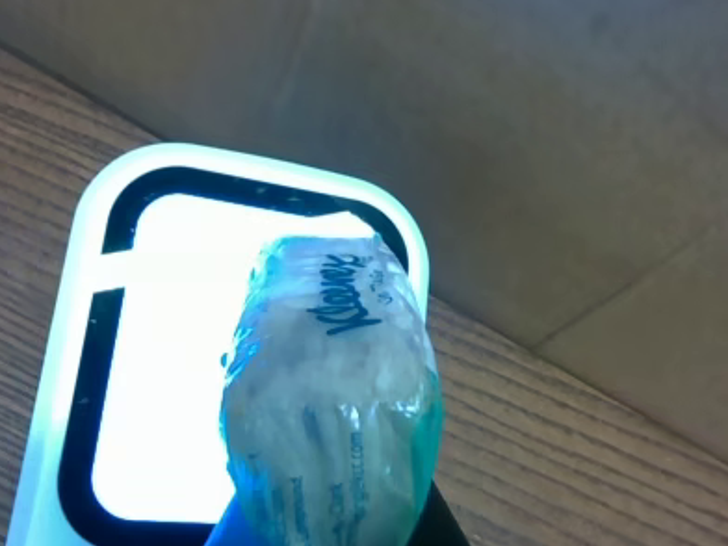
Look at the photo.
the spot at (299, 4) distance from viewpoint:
7 inches
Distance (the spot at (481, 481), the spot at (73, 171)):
8 inches
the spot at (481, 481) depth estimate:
9 inches
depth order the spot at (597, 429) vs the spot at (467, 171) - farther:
the spot at (597, 429)
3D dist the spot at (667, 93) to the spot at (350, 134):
4 inches
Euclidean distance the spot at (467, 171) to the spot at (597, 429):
5 inches
